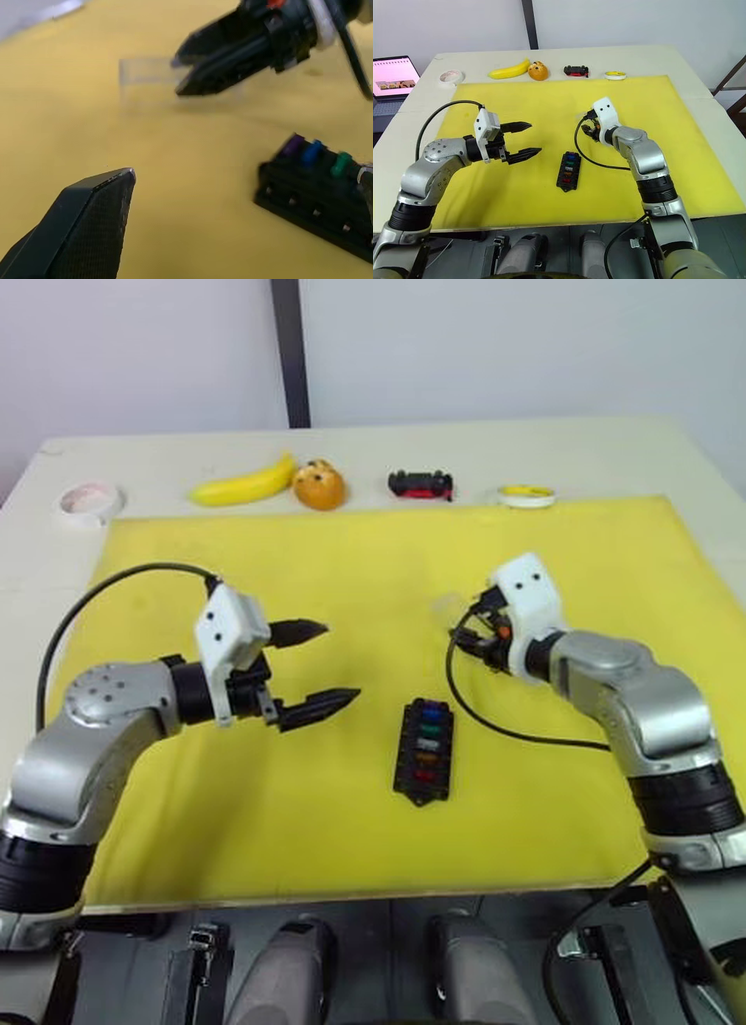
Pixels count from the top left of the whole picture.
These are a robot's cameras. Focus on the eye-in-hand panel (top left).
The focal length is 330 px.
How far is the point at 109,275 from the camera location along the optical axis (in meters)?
0.081

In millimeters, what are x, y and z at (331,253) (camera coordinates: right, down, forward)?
(82, 65, 178)

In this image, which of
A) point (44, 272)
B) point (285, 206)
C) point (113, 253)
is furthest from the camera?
point (285, 206)

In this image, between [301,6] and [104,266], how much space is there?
0.198 m

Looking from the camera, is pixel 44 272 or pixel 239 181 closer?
pixel 44 272

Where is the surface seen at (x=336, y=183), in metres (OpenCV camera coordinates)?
(0.084, 0.025, 0.177)

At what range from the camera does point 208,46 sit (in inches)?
10.64

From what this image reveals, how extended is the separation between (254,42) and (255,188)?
0.097 meters

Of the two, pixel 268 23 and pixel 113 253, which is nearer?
pixel 113 253

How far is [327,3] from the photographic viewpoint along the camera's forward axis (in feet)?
0.673

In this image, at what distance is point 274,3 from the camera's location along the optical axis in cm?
21.2

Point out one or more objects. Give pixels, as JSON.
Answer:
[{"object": "cover", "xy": [149, 82]}]

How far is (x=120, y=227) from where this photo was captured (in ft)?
0.294

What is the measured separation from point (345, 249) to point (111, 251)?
0.474ft

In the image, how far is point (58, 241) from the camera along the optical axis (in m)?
0.062

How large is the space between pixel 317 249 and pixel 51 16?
18.37 inches

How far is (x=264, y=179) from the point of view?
197 millimetres

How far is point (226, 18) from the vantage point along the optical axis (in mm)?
262
